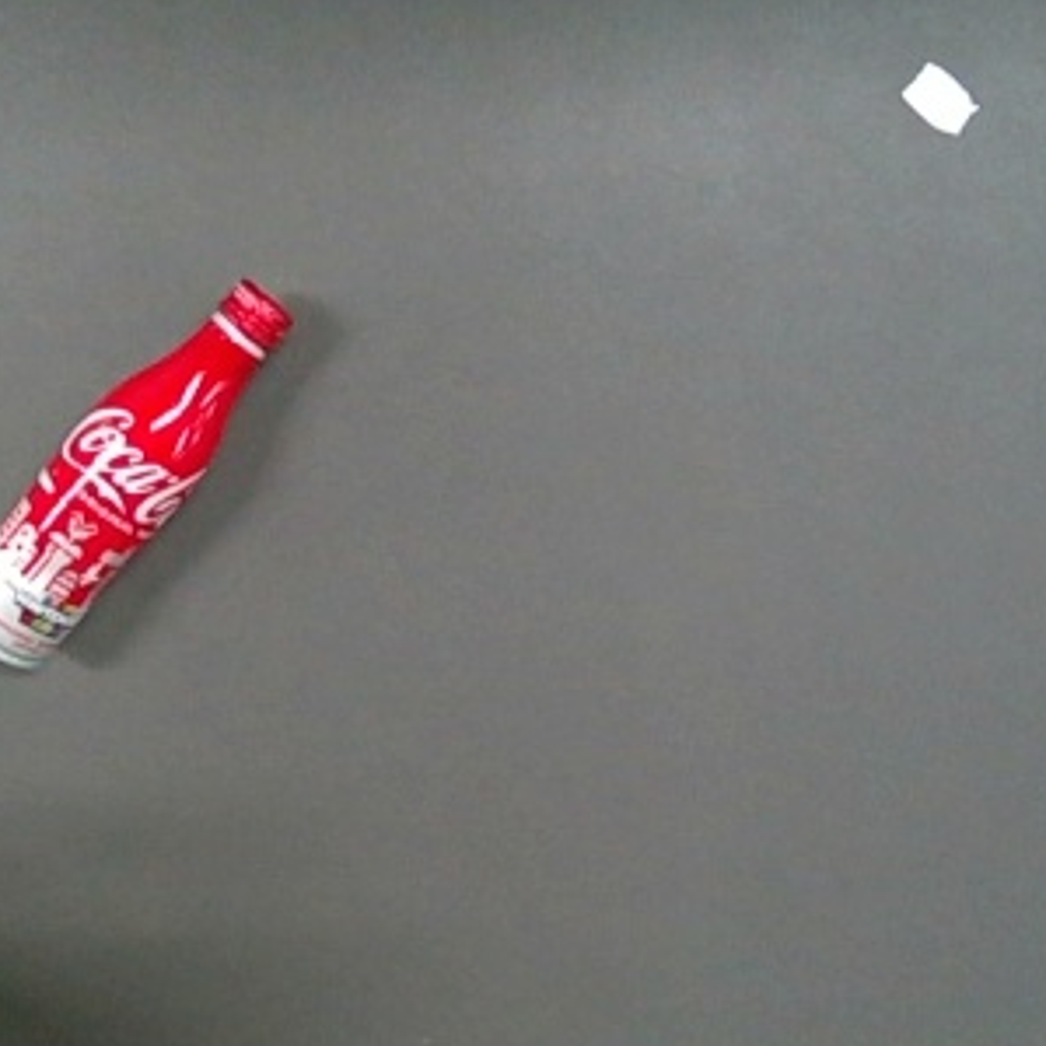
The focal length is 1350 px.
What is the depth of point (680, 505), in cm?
58.6
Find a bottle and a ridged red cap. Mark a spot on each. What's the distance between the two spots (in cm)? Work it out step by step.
Bottle: pixel (131, 460), depth ~ 53.8 cm
Ridged red cap: pixel (257, 309), depth ~ 54.0 cm
Difference in the image plane ~ 7.8 cm
Depth difference = 54.0 - 53.8 = 0.2 cm
Straight-line distance = sqrt(difference in the image plane**2 + depth difference**2) = sqrt(7.8**2 + 0.2**2) = 7.8 cm
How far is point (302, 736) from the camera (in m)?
0.607
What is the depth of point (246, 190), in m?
0.568
